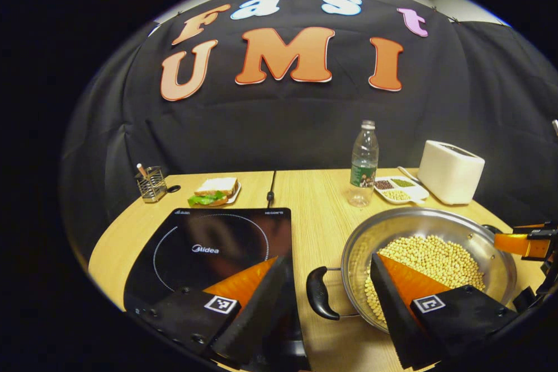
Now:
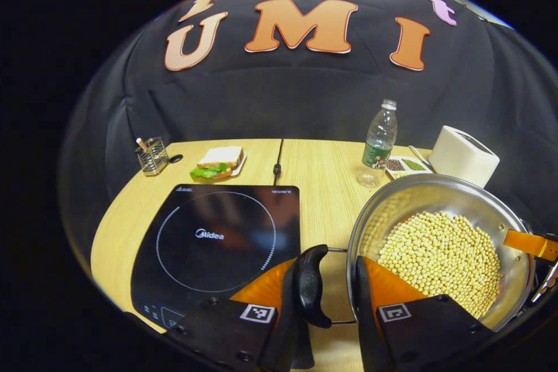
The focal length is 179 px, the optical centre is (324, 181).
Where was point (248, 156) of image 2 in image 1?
[243, 186]
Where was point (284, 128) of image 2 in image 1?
[276, 160]
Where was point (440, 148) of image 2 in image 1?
[426, 162]
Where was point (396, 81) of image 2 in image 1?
[377, 105]
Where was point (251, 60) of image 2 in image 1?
[242, 92]
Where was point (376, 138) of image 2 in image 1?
[360, 159]
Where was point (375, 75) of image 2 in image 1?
[357, 100]
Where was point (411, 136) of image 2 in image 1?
[397, 157]
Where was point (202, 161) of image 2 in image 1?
[199, 190]
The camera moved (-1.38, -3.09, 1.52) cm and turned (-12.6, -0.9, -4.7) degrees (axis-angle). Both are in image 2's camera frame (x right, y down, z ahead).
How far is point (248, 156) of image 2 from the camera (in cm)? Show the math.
In image 1: (243, 186)
Lens distortion: too large to triangulate
Depth ≈ 47.8 cm
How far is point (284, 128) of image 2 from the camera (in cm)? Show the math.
In image 1: (276, 160)
Lens distortion: too large to triangulate
Depth ≈ 58.8 cm
